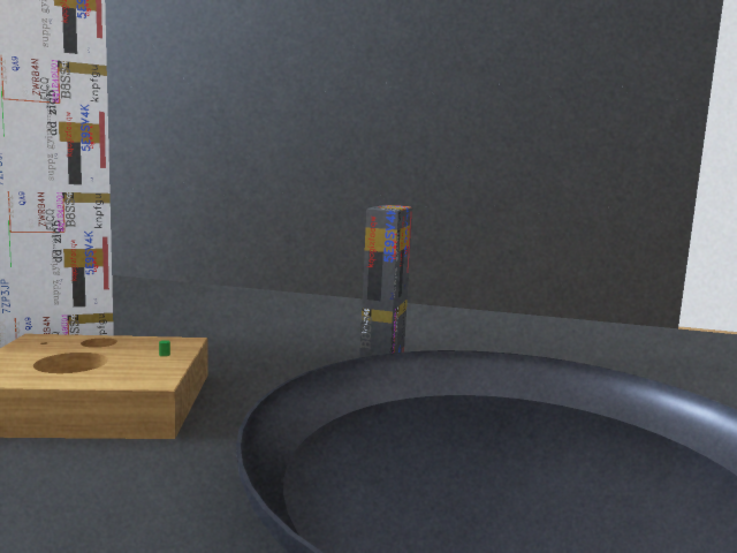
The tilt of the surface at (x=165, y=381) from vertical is 90°.
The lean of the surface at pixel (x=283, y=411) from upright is 37°.
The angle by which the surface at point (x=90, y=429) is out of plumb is 0°.
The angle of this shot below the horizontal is 10°.
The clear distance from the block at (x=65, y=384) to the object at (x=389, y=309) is 4 inches.
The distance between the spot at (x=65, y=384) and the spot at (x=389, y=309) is 7 inches.
